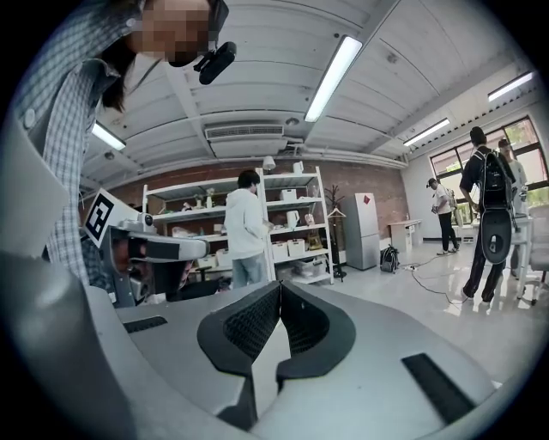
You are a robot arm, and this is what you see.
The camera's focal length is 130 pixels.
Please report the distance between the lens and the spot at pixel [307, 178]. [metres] 2.13
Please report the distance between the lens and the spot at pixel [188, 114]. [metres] 1.29
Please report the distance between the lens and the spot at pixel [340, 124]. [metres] 2.10
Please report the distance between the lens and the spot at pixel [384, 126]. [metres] 2.00
